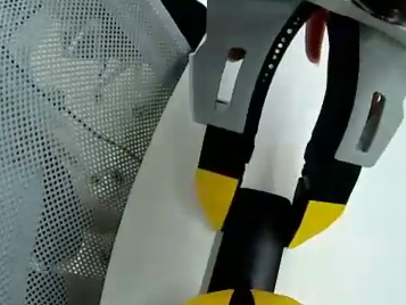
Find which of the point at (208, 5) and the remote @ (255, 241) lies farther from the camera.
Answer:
The remote @ (255, 241)
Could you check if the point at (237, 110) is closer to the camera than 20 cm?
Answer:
Yes
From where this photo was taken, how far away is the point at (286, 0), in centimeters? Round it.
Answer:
7 cm
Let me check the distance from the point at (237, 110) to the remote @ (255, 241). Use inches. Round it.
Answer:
3 in
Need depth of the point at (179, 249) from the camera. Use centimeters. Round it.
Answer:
14 cm
